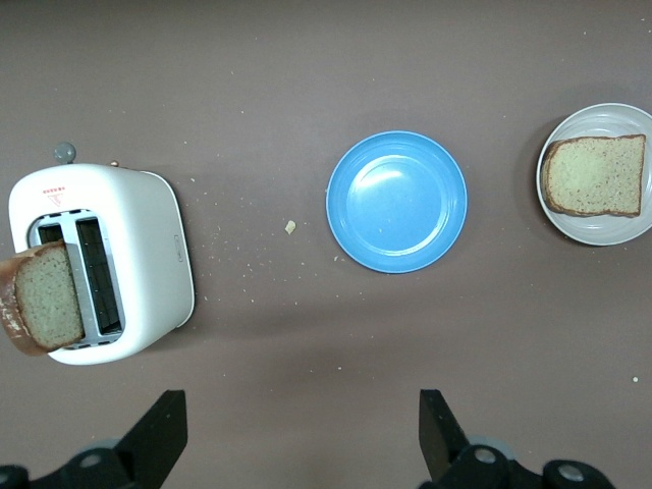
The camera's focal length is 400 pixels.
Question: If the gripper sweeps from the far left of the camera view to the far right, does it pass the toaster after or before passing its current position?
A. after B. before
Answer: B

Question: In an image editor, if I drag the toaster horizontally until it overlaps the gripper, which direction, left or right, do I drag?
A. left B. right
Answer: B

